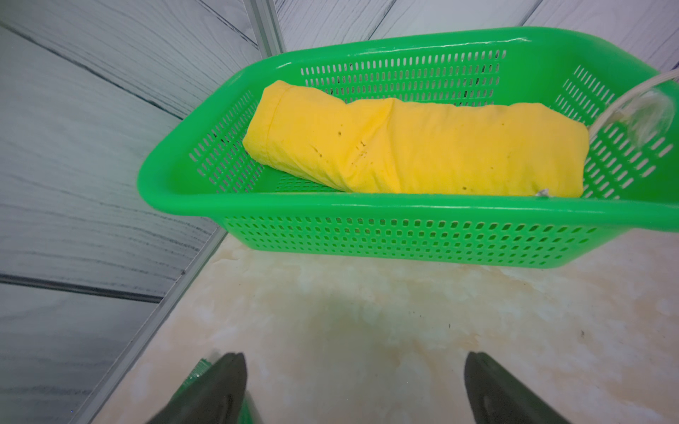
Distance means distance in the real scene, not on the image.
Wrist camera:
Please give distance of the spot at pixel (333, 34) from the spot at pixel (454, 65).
The estimated distance from the spot at pixel (454, 65) to the spot at pixel (333, 34) is 210 millimetres.

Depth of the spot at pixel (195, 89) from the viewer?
The spot at pixel (195, 89) sits 281 millimetres from the camera.

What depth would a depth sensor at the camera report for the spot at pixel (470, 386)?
From the viewpoint of this photo, the spot at pixel (470, 386) is 89 millimetres away.

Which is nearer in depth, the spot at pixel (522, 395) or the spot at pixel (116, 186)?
Weighing the spot at pixel (522, 395) against the spot at pixel (116, 186) for camera distance, the nearer is the spot at pixel (522, 395).

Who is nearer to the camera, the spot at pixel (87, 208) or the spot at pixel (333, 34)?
Between the spot at pixel (333, 34) and the spot at pixel (87, 208), the nearer to the camera turns out to be the spot at pixel (87, 208).

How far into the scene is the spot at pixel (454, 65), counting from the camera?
From the lens, the spot at pixel (454, 65) is about 283 millimetres away.

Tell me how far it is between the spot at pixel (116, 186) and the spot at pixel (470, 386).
From the spot at pixel (116, 186) to the spot at pixel (470, 386) it is 300 millimetres.

